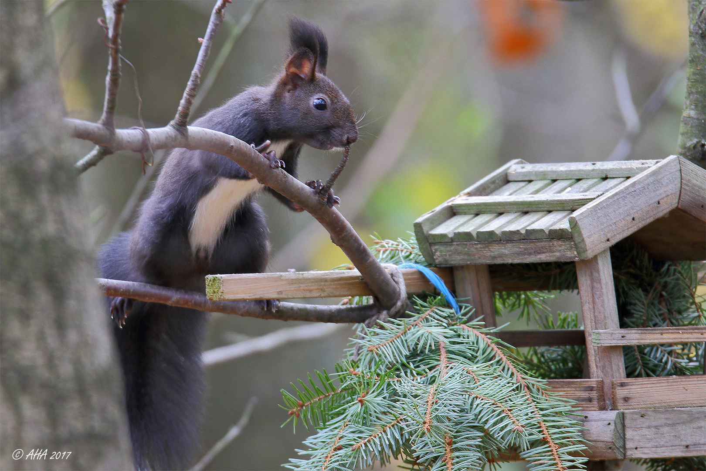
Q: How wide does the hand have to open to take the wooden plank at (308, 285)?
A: I'd say 14 millimeters.
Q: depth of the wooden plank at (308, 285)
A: It's roughly 601 millimeters from the lens.
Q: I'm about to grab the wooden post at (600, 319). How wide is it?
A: I'd estimate 20 millimeters.
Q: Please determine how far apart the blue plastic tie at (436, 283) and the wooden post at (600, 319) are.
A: It's about 109 millimeters.
